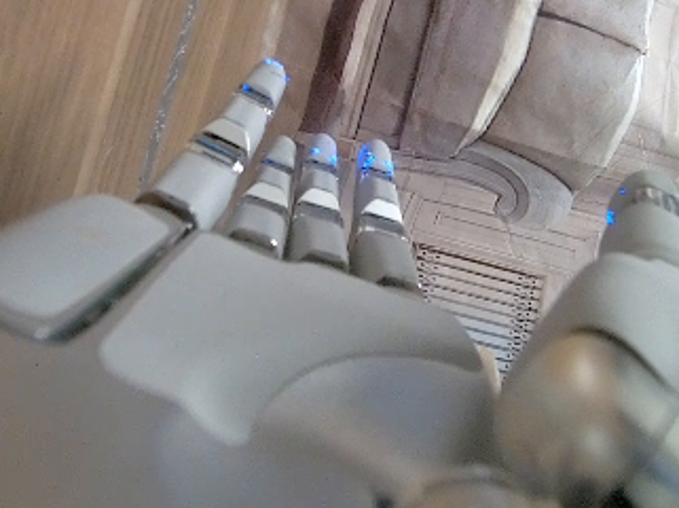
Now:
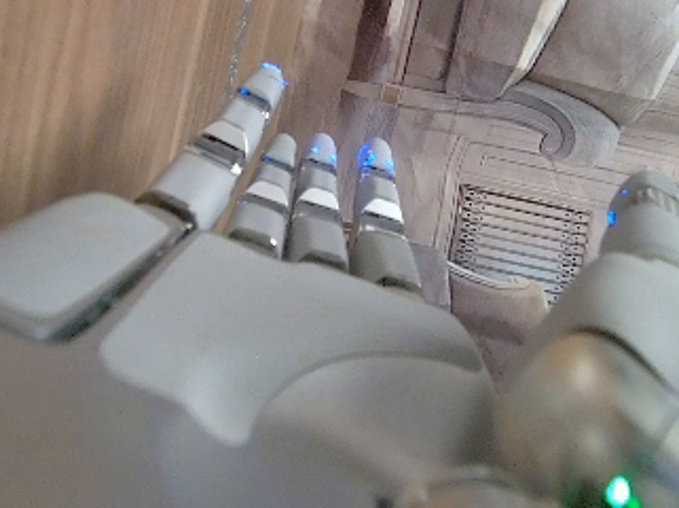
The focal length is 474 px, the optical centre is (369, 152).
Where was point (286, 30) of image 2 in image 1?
[234, 79]
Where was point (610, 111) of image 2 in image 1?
[563, 175]
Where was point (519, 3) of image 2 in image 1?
[474, 64]
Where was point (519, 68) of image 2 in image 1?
[474, 129]
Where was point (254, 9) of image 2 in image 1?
[191, 61]
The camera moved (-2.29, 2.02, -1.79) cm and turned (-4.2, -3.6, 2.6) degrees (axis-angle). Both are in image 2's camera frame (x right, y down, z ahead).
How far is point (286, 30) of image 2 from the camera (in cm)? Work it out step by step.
Match in image 1: (234, 79)
Lens distortion: small, but non-square pixels can throw off triangulation
Estimated depth ~ 49.8 cm
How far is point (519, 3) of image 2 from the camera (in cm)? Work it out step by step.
Match in image 1: (474, 64)
Lens distortion: small, but non-square pixels can throw off triangulation
Estimated depth ~ 53.7 cm
